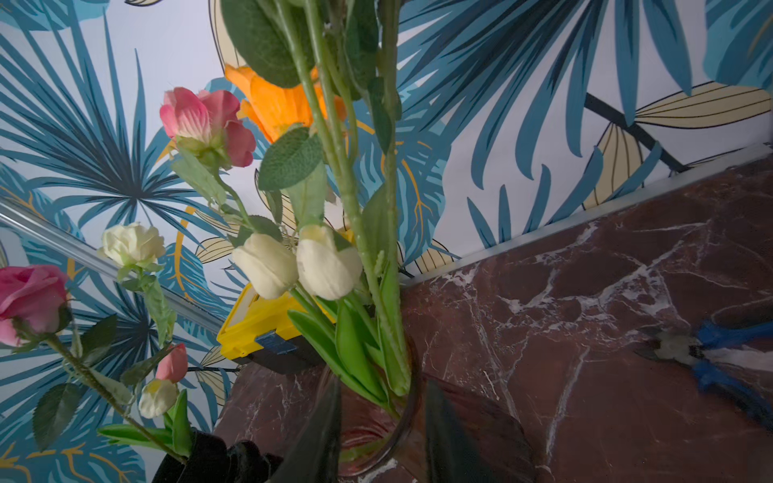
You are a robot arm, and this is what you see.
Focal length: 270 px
how much further does the gripper need to advance to be level with the vase at pixel (218,463)
Give it in cm. Just the number.
Answer:
14.5
Is the vase at pixel (218,463) further left than the gripper is?
Answer:
yes
